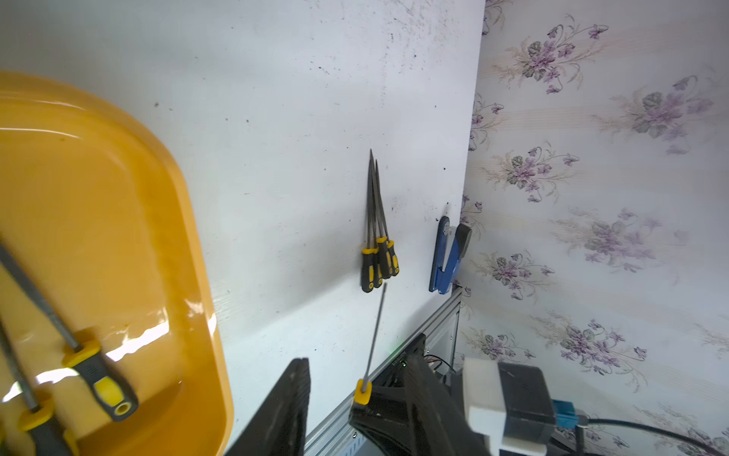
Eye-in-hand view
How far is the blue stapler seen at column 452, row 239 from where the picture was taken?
Around 54.0 centimeters.
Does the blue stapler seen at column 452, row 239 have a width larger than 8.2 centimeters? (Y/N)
N.
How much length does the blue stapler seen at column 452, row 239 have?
Around 13.5 centimeters.
